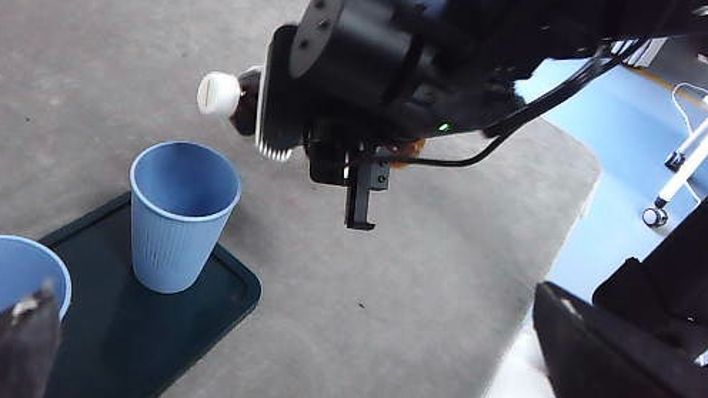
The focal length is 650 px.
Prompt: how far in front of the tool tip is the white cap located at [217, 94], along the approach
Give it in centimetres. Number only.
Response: 32.4

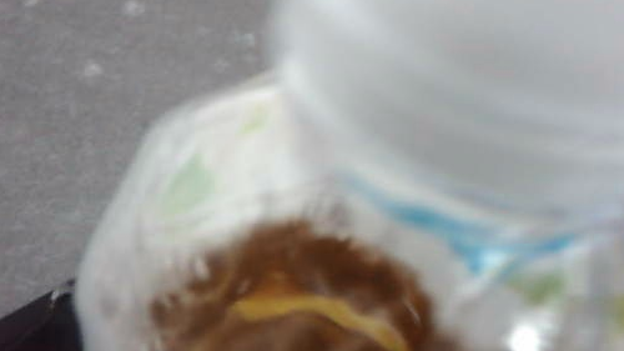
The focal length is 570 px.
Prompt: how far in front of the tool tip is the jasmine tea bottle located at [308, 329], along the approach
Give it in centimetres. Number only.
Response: 4.9

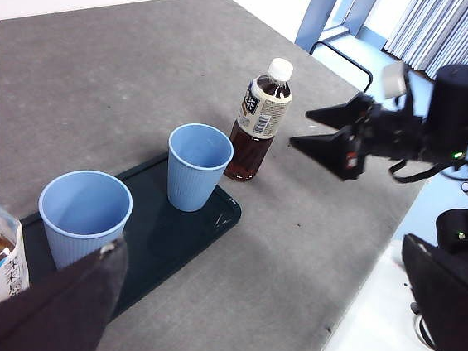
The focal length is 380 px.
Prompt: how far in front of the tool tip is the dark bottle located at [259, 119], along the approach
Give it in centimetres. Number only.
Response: 42.1

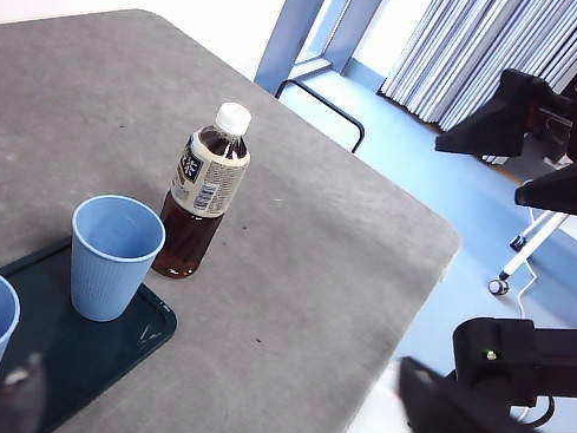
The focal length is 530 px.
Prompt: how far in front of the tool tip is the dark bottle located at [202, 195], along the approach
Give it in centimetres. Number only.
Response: 42.5

